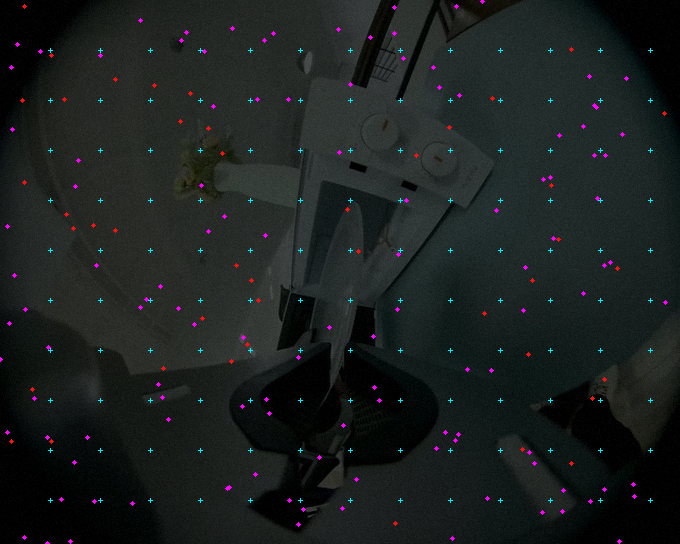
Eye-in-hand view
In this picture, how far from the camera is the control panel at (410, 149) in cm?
About 15.1 cm.
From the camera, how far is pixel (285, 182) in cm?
About 32.0 cm.
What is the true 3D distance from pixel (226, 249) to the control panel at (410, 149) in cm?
About 383.0 cm.
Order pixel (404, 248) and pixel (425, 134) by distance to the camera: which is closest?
Pixel (425, 134).
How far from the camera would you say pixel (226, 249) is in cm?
About 302.5 cm.
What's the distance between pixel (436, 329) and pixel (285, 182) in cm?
About 40.2 cm.
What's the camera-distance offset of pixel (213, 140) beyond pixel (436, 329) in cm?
About 4.0 cm.
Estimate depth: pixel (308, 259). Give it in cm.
About 34.9 cm.
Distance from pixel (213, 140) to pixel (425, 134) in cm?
About 43.1 cm.
